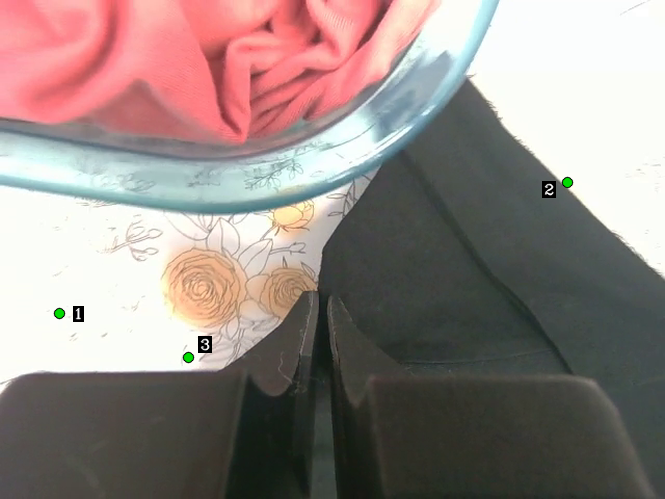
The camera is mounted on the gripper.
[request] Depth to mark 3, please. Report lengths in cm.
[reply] 19.7
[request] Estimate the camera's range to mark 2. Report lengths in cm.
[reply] 19.7
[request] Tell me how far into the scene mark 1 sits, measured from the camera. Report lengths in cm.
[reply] 18.8
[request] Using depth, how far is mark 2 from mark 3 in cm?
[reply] 20.3
